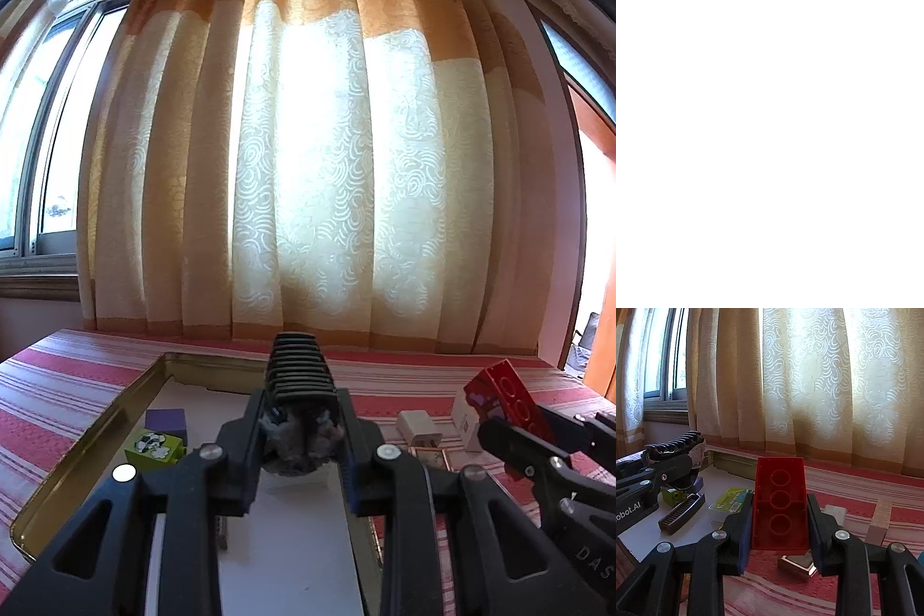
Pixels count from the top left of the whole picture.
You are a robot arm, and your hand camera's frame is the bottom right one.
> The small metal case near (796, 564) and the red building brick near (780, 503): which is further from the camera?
The small metal case
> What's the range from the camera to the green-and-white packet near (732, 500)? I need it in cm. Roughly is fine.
Around 26 cm
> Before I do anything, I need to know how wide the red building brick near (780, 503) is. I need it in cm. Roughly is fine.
Around 3 cm
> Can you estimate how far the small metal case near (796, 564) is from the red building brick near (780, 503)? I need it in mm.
Around 112 mm
